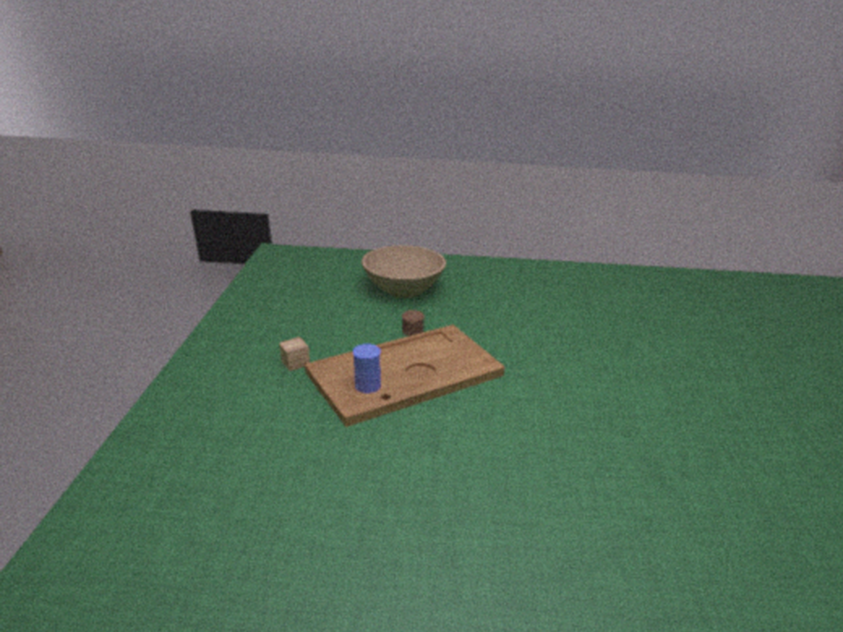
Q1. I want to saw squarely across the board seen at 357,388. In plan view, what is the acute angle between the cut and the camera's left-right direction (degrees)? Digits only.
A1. 60

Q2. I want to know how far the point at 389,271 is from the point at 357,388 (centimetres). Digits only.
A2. 29.8

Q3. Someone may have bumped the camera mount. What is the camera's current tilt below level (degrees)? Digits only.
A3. 28

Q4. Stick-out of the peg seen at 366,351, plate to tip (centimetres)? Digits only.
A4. 4.4

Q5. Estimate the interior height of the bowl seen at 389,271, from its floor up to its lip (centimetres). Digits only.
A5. 4.1

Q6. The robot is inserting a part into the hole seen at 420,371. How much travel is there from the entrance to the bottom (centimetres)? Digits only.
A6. 0.4

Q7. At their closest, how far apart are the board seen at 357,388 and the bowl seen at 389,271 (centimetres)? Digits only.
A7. 8.4

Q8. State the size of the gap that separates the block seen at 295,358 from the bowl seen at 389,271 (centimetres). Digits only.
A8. 15.8

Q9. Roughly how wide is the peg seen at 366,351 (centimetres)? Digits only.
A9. 2.8

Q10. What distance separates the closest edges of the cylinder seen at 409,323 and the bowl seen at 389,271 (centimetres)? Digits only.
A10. 5.0

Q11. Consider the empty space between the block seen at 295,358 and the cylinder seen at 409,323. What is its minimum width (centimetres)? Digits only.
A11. 13.0

